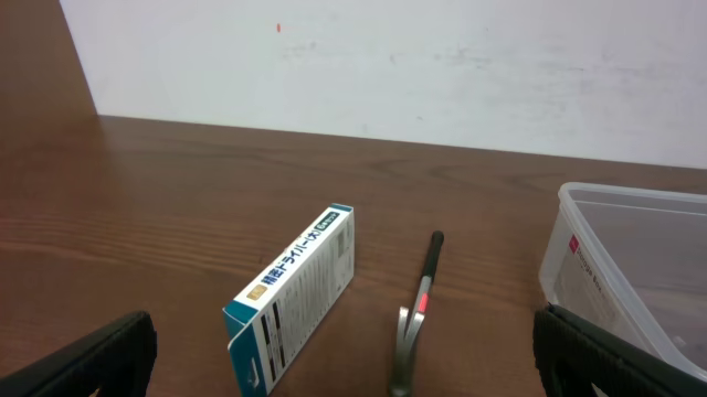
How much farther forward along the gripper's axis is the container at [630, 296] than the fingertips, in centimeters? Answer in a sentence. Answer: Along the tool axis, the container at [630, 296] sits beyond the tool tip by 8.6 cm.
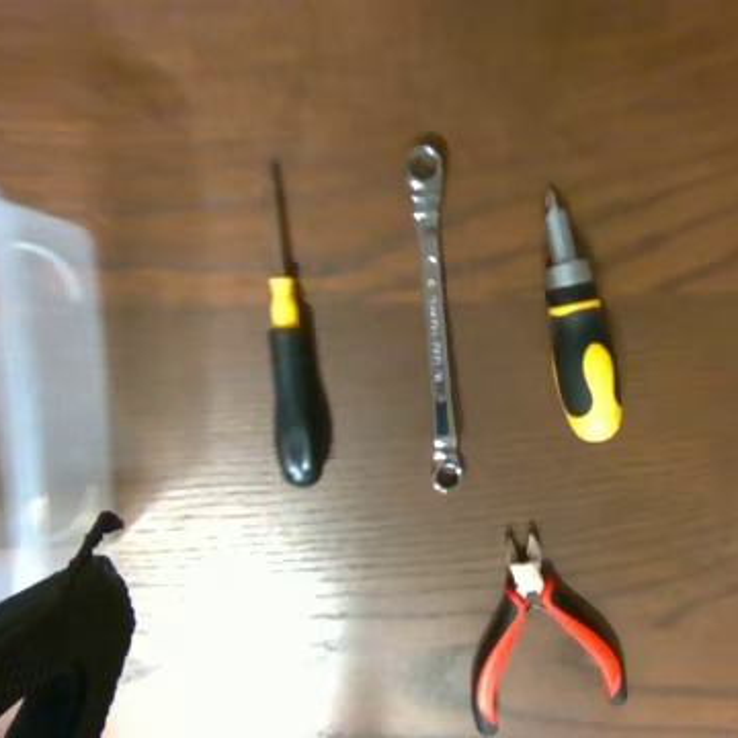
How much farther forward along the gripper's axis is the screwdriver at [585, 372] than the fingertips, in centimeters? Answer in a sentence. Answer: Along the tool axis, the screwdriver at [585, 372] sits beyond the tool tip by 20.6 cm.
